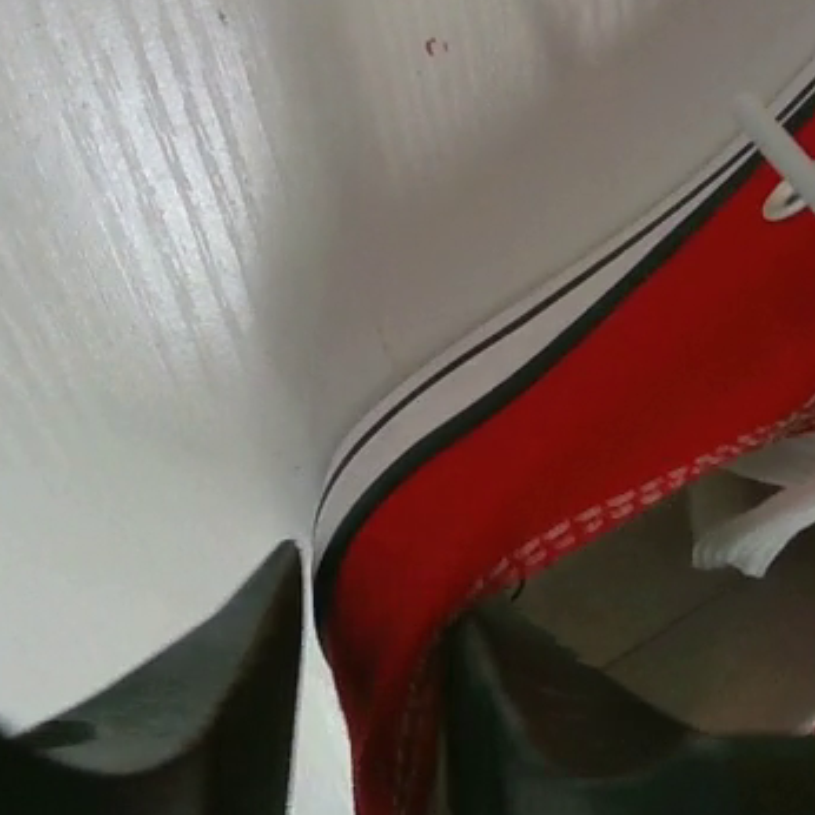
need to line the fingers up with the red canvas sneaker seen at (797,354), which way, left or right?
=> Right
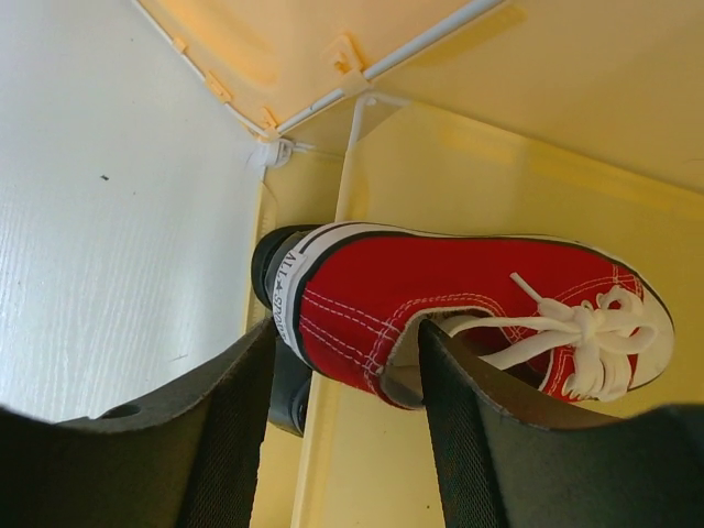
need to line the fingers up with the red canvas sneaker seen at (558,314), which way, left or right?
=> Right
